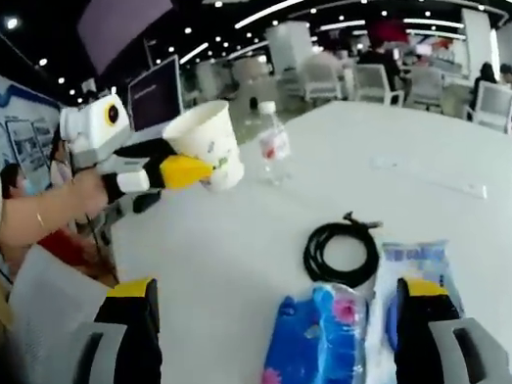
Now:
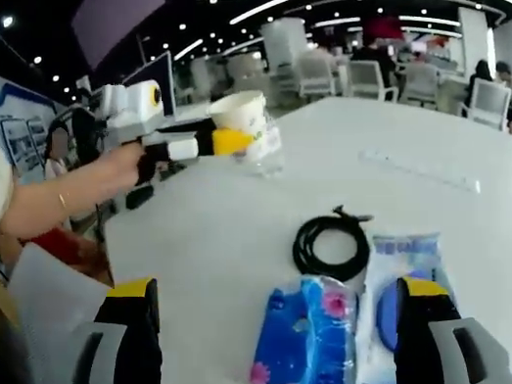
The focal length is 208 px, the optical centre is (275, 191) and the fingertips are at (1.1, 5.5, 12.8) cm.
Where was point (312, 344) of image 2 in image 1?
[323, 350]
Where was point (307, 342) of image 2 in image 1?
[319, 348]
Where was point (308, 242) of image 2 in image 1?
[319, 248]
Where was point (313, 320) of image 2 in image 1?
[325, 327]
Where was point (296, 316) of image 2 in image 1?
[307, 323]
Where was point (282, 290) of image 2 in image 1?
[293, 297]
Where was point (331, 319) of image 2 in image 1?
[341, 326]
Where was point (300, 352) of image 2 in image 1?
[311, 358]
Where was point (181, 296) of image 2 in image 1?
[189, 303]
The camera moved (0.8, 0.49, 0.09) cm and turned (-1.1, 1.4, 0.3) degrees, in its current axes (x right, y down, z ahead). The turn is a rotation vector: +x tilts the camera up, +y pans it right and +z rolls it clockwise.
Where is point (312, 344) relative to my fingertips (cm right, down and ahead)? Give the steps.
Match in image 1: (323, 350)
Lens distortion: too large to triangulate
Depth by eye ≈ 14.3 cm
Right of the camera ≈ 3.2 cm
Down from the camera ≈ 13.4 cm
From the fingertips = (right, down, depth) − fingertips = (3.2, 13.4, 14.3) − (1.1, 5.5, 12.8) = (2.1, 7.9, 1.5) cm
Is that point where the fingertips would close? no
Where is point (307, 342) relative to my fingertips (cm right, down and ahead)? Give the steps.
Match in image 1: (319, 348)
Lens distortion: too large to triangulate
Depth by eye ≈ 14.5 cm
Right of the camera ≈ 2.8 cm
Down from the camera ≈ 13.2 cm
From the fingertips = (right, down, depth) − fingertips = (2.8, 13.2, 14.5) − (1.1, 5.5, 12.8) = (1.7, 7.7, 1.7) cm
Is that point where the fingertips would close? no
